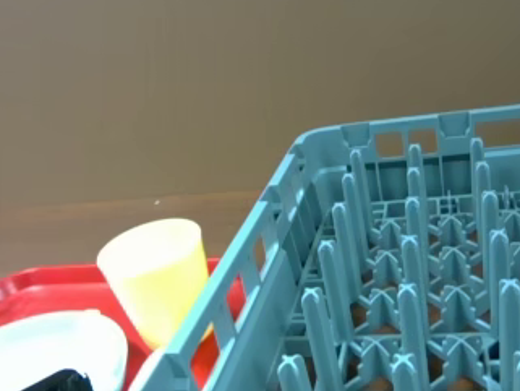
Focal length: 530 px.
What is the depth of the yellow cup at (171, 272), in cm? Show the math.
True size ≈ 7.0 cm
Edge pixels: (120, 304), (204, 252)
Apparent size = √((204 - 120)² + (304 - 252)²) = 99 px
Distance from the camera = focal length · true size / apparent size = 530 · 7.0 / 99 = 37.5 cm
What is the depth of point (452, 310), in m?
0.36
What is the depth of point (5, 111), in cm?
70.7
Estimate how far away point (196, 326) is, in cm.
26.5
